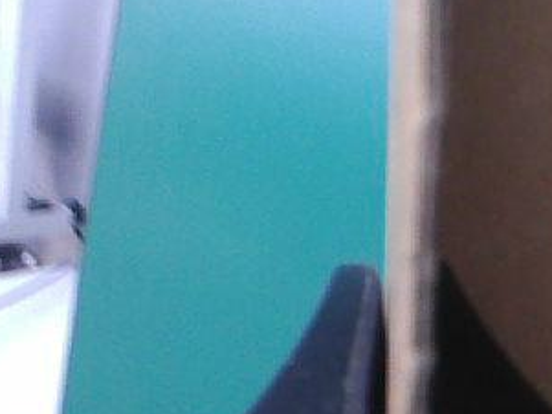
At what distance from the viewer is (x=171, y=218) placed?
16.53 inches

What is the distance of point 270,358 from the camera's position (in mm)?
375

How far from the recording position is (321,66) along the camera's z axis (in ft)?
1.13

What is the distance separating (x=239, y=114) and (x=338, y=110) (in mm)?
55

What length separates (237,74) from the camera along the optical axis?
378 millimetres

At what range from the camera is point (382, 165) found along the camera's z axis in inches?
12.78

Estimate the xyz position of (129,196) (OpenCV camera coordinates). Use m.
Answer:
(-0.068, -0.006, 0.441)

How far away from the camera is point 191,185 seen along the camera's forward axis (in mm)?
405

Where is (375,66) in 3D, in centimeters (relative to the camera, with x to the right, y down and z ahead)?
(3.6, -5.1, 32.5)

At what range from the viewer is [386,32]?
320 mm

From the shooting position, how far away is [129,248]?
1.450 feet

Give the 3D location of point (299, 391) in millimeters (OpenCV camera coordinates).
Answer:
(2, 17, 88)

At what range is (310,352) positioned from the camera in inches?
3.75
